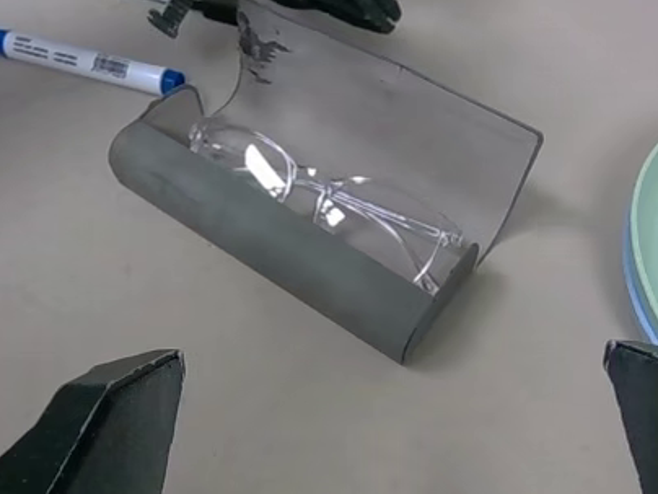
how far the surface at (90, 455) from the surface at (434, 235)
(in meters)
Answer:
0.209 meters.
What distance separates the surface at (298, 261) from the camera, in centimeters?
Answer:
23.2 centimeters.
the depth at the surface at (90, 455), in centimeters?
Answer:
6.7 centimeters.
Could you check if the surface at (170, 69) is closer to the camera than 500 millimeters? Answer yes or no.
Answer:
Yes.
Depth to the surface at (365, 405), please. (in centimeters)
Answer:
22.4 centimeters.
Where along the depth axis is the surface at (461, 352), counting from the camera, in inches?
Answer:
9.3 inches.
